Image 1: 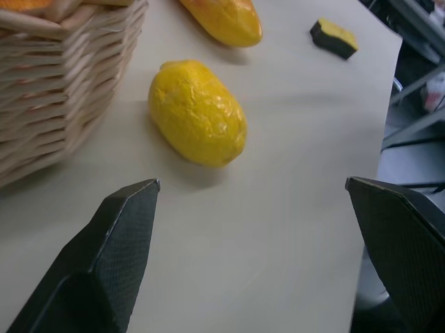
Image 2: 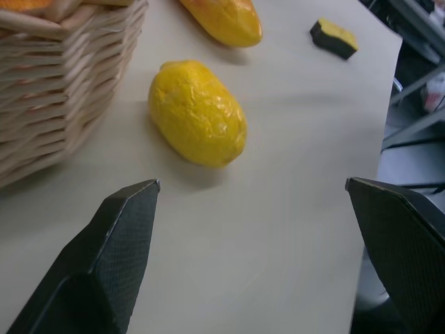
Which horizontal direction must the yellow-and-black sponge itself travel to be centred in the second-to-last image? left
